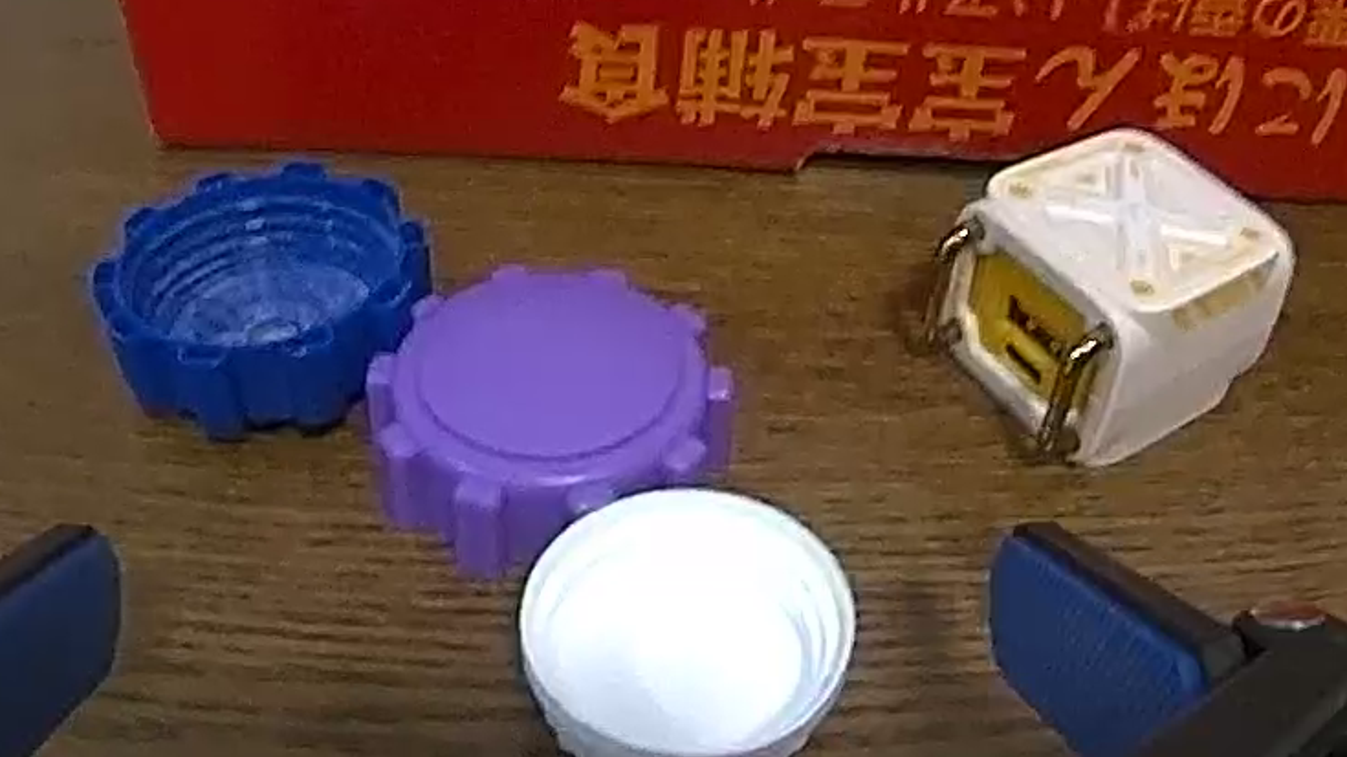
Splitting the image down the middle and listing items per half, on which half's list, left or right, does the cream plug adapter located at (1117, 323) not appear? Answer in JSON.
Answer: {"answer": "left"}
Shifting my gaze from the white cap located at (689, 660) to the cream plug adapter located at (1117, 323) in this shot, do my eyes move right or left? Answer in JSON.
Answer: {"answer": "right"}
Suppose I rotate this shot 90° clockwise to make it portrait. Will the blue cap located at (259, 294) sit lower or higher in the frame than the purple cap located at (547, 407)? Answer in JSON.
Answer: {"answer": "higher"}
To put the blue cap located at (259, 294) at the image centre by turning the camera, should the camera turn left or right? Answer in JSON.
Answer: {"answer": "left"}
